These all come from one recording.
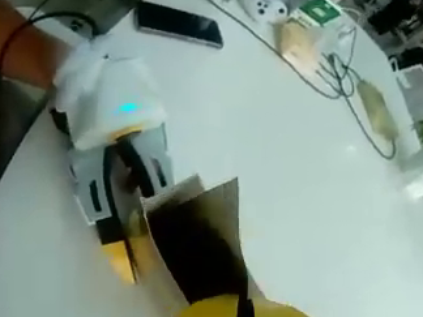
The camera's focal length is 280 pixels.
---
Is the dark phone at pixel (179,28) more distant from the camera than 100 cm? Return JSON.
{"result": false}

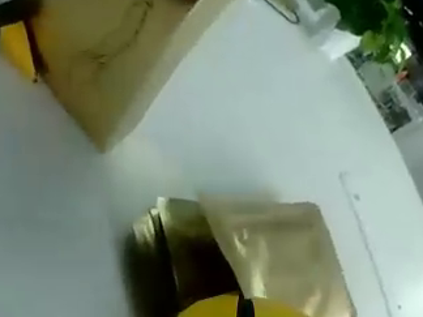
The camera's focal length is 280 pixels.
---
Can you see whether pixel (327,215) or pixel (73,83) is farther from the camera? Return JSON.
{"result": "pixel (327,215)"}

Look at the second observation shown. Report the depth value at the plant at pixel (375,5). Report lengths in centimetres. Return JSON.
{"result_cm": 56.8}

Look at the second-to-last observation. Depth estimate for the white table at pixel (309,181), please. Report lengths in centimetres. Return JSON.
{"result_cm": 44.7}

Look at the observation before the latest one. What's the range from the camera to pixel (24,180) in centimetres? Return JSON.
{"result_cm": 22.8}

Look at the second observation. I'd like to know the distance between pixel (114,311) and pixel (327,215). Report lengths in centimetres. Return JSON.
{"result_cm": 27.2}

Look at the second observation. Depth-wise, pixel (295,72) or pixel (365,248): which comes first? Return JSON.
{"result": "pixel (365,248)"}

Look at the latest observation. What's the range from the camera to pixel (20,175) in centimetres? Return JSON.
{"result_cm": 14.1}

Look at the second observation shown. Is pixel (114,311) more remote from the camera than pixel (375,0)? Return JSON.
{"result": false}

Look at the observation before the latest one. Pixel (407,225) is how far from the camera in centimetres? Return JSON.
{"result_cm": 60.3}

